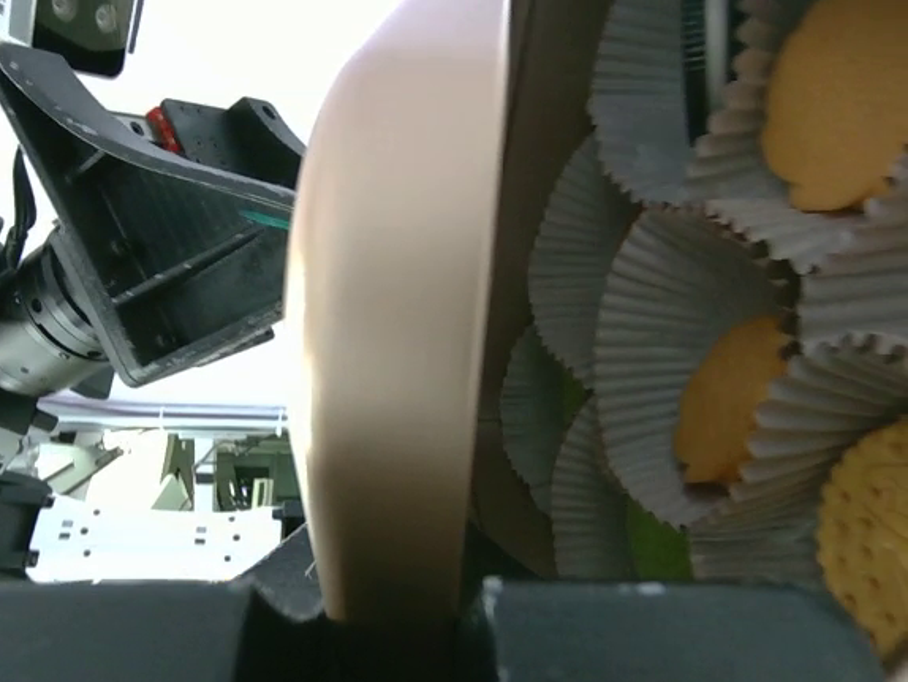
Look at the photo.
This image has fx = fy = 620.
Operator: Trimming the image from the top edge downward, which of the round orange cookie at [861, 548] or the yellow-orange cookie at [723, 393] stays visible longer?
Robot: the round orange cookie
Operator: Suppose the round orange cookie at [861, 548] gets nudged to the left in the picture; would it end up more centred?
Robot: yes
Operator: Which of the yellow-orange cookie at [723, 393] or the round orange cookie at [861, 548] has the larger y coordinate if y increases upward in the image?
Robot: the yellow-orange cookie
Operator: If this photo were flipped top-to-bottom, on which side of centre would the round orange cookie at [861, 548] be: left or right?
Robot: right
